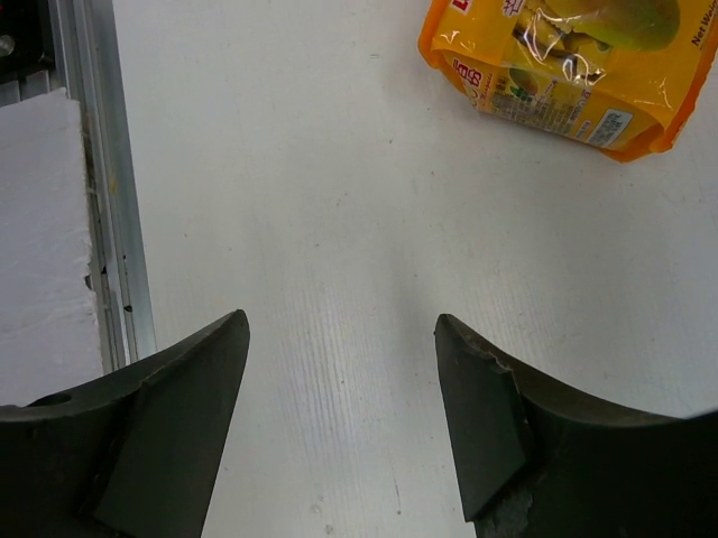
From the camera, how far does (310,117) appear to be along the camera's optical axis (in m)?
0.32

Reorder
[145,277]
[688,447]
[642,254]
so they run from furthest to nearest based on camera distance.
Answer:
[145,277]
[642,254]
[688,447]

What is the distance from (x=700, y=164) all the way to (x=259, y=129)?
0.30 metres

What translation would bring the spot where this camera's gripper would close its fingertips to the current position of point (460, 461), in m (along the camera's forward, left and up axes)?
(-0.033, -0.033, -0.033)

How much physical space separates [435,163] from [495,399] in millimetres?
239

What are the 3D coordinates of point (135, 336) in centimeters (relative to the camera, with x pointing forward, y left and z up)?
(33.5, 17.2, -4.7)

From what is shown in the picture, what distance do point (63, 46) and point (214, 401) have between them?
40.6cm

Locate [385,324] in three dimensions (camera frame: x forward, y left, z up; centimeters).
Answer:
(29.6, -1.7, -3.3)

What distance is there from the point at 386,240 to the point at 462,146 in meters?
0.08

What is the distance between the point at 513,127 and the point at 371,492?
0.26 m

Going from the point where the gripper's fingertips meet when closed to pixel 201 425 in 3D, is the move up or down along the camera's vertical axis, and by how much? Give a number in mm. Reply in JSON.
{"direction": "down", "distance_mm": 20}

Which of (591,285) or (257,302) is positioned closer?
(591,285)

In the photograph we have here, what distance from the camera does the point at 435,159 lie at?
0.30 meters

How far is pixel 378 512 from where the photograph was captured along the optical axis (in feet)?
0.93

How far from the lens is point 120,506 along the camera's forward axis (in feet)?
0.24

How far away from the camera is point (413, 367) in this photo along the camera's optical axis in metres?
0.29

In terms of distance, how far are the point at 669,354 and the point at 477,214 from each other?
0.14 meters

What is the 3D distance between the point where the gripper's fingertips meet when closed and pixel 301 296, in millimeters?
162

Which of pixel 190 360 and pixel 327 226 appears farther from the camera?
pixel 327 226

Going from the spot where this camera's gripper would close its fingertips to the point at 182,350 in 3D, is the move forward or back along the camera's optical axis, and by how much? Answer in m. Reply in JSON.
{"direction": "back", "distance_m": 0.043}

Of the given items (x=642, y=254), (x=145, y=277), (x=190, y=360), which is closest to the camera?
(x=190, y=360)

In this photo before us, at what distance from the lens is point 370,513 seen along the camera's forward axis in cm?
28.3

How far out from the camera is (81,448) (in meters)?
0.06

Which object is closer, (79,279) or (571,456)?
(571,456)

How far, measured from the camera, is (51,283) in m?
0.34

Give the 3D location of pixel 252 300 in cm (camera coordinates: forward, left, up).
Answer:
(31.4, 7.6, -1.8)

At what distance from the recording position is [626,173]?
0.28m
